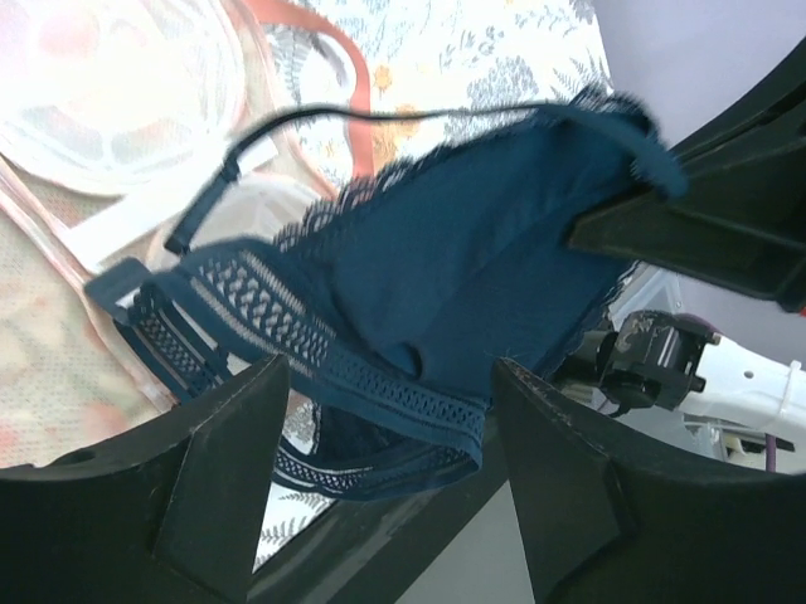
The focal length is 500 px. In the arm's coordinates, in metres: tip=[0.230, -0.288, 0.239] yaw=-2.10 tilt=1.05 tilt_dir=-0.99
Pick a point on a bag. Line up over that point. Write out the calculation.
Bag: pixel (437, 271)
Where the gripper would land: (327, 357)
Gap right in the image ~ 0.032 m
Gap up in the image ~ 0.032 m
Image right, in the arm's axes = (cos(yaw), sin(yaw)) = (cos(-2.10), sin(-2.10)) = (-0.505, -0.863)
Image up, in the arm's axes = (-sin(yaw), cos(yaw)) = (0.863, -0.505)
Move = gap right * image right + gap up * image up = 0.032 * (-0.505, -0.863) + 0.032 * (0.863, -0.505) = (0.011, -0.044) m
New position = tip + move = (0.230, -0.288) + (0.011, -0.044) = (0.241, -0.332) m
Length of the move = sqrt(0.011**2 + (-0.044)**2) = 0.045 m
Lined up to begin with (within 0.02 m)? 0.045 >= 0.02, so no
